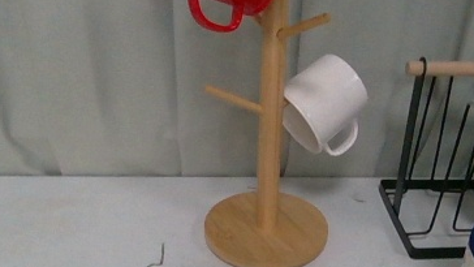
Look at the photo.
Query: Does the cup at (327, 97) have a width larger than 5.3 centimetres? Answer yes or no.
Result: yes
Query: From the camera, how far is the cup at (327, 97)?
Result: approx. 18.3 inches
